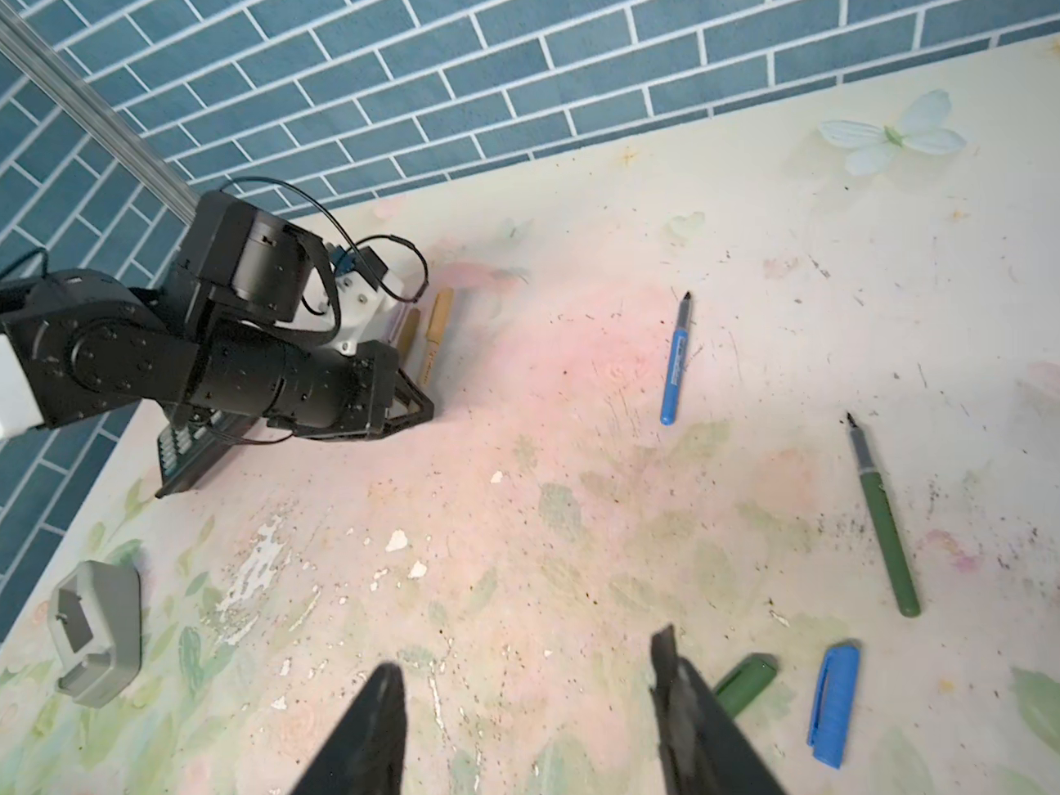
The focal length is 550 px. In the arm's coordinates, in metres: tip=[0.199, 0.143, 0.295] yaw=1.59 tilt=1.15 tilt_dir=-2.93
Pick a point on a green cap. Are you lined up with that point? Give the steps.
Green cap: pixel (749, 681)
Going straight down, the gripper lands at: (725, 777)
Error right in the picture ≈ 0.024 m
Error up in the picture ≈ 0.042 m
Picture right, in the arm's axes = (cos(yaw), sin(yaw)) = (cos(1.59), sin(1.59)) = (-0.019, 1.000)
Picture up, in the arm's axes = (-sin(yaw), cos(yaw)) = (-1.000, -0.019)
Move = error right × picture right + error up × picture up = 0.024 × (-0.019, 1.000) + 0.042 × (-1.000, -0.019) = (-0.042, 0.023) m
Target = tip + move = (0.199, 0.143) + (-0.042, 0.023) = (0.157, 0.166) m
Length of the move = √((-0.042)² + 0.023²) = 0.048 m
Lined up (within 0.02 m)? 0.048 ≥ 0.02, so no
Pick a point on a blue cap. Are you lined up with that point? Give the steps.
Blue cap: pixel (833, 706)
Going straight down, the gripper lands at: (725, 777)
Error right in the picture ≈ 0.064 m
Error up in the picture ≈ 0.028 m
Picture right, in the arm's axes = (cos(yaw), sin(yaw)) = (cos(1.59), sin(1.59)) = (-0.019, 1.000)
Picture up, in the arm's axes = (-sin(yaw), cos(yaw)) = (-1.000, -0.019)
Move = error right × picture right + error up × picture up = 0.064 × (-0.019, 1.000) + 0.028 × (-1.000, -0.019) = (-0.029, 0.063) m
Target = tip + move = (0.199, 0.143) + (-0.029, 0.063) = (0.170, 0.206) m
Length of the move = √((-0.029)² + 0.063²) = 0.069 m
Lined up (within 0.02 m)? 0.069 ≥ 0.02, so no
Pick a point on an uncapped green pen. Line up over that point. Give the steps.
Uncapped green pen: pixel (885, 532)
Going straight down, the gripper lands at: (725, 777)
Error right in the picture ≈ 0.119 m
Error up in the picture ≈ 0.111 m
Picture right, in the arm's axes = (cos(yaw), sin(yaw)) = (cos(1.59), sin(1.59)) = (-0.019, 1.000)
Picture up, in the arm's axes = (-sin(yaw), cos(yaw)) = (-1.000, -0.019)
Move = error right × picture right + error up × picture up = 0.119 × (-0.019, 1.000) + 0.111 × (-1.000, -0.019) = (-0.113, 0.117) m
Target = tip + move = (0.199, 0.143) + (-0.113, 0.117) = (0.086, 0.260) m
Length of the move = √((-0.113)² + 0.117²) = 0.163 m
Lined up already (within 0.02 m)? 0.163 ≥ 0.02, so no
